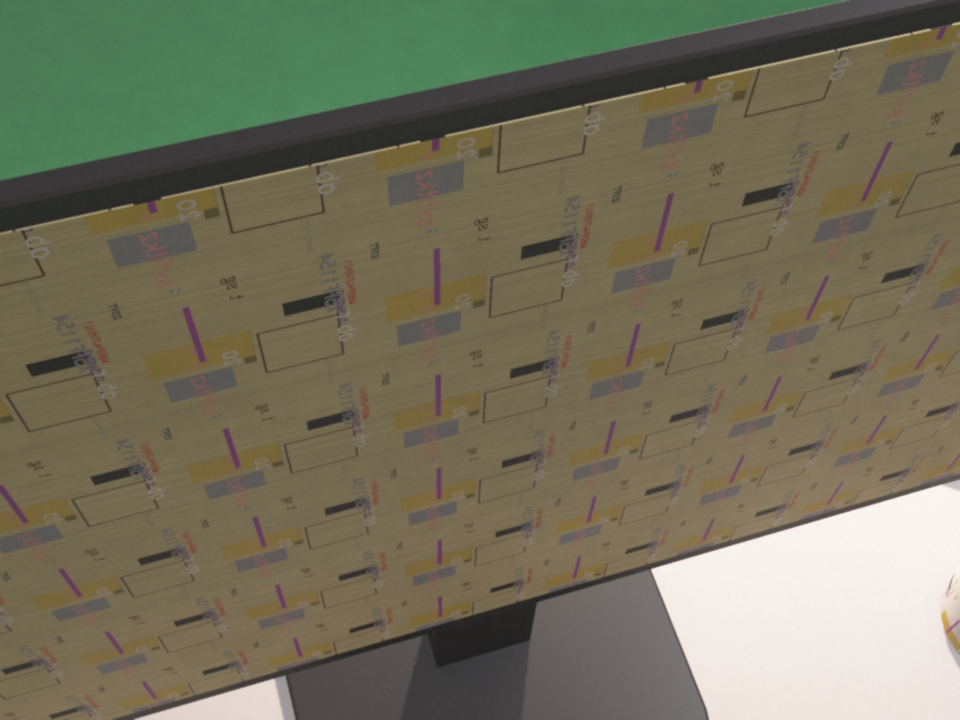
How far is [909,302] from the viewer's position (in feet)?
1.481

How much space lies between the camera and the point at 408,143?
0.963ft

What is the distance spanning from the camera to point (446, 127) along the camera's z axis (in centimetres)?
29.3

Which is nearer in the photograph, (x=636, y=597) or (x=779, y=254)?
(x=779, y=254)

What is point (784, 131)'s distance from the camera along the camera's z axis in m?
0.335

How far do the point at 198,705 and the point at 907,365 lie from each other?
42.6 cm

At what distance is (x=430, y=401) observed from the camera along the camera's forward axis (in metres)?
0.405

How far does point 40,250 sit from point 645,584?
50.5cm

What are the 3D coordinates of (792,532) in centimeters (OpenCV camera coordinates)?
(19.0, 10.5, 75.2)

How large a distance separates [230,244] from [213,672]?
0.313m

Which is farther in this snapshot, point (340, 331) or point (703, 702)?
point (703, 702)

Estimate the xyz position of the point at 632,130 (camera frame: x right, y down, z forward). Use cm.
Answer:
(3.9, -5.8, 31.5)

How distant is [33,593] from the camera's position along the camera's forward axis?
1.431 ft

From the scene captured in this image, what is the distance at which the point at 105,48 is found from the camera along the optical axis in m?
2.067

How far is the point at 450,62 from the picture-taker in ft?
6.793

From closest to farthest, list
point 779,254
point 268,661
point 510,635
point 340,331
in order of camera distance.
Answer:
point 340,331
point 779,254
point 268,661
point 510,635

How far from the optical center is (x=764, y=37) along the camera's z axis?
30.2cm

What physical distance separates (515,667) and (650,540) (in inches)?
5.94

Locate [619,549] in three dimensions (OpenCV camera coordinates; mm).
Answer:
(66, 90, 586)

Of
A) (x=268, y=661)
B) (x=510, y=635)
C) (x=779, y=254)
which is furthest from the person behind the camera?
(x=510, y=635)

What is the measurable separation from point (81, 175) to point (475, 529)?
274 mm

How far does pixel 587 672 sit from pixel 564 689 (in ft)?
0.054
